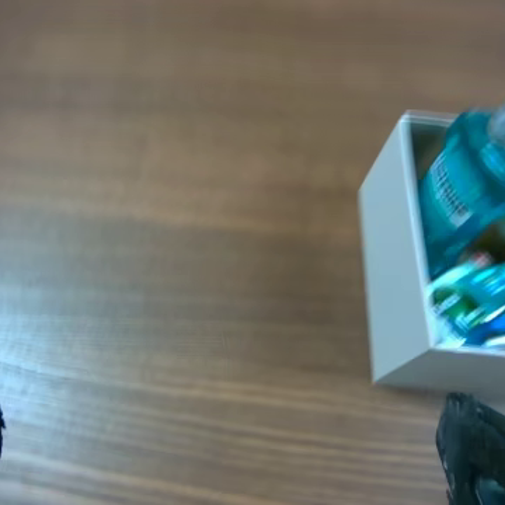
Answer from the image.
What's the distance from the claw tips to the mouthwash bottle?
Roughly 28.1 cm.
